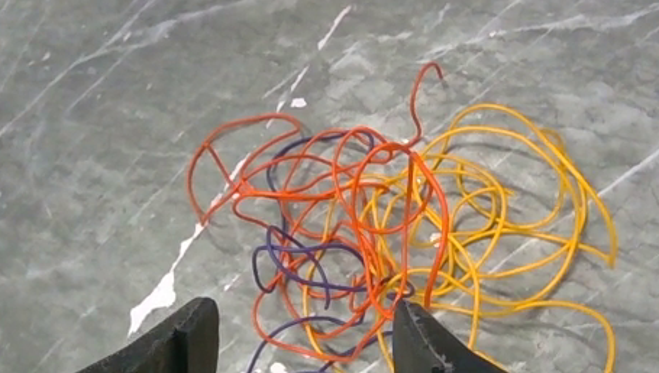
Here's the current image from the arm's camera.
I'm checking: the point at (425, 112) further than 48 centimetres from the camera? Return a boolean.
False
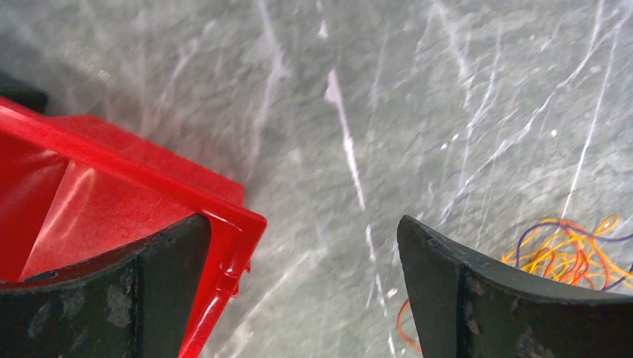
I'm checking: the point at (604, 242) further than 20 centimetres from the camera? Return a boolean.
True
